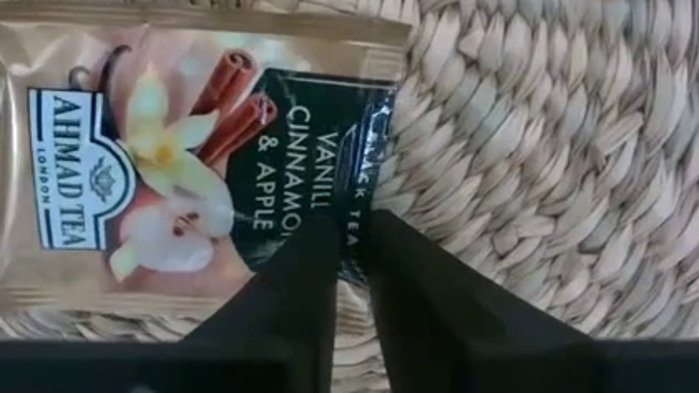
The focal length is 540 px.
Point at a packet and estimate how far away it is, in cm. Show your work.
Pixel: (195, 120)
Edges: (0, 154), (377, 167)
Apparent size = sqrt((377 - 0)^2 + (167 - 154)^2) = 377 px
True size ≈ 7.2 cm
Depth = focal length * true size / apparent size = 540 * 7.2 / 377 = 10.3 cm
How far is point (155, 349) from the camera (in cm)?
3.5
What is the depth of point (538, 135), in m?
0.102
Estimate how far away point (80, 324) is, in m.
0.113
